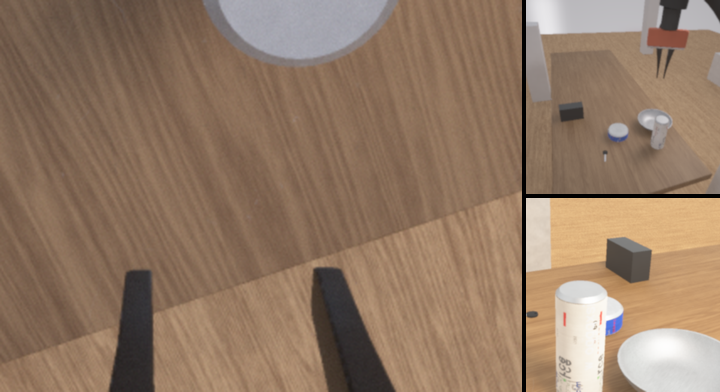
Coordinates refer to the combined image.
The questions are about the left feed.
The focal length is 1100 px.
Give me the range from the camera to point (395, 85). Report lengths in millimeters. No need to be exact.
I'd estimate 446 mm.
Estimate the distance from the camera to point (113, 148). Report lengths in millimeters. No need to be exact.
It's roughly 448 mm from the lens.
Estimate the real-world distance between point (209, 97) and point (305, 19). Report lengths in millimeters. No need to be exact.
Best guess: 159 mm.
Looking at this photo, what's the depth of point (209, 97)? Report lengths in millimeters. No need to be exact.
It's about 441 mm away.
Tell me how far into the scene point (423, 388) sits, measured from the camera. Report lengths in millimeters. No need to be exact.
That's 1364 mm.
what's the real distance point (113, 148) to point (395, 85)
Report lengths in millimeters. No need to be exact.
Around 116 mm, point to point.
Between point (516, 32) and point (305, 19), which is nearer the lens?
The closer one is point (305, 19).
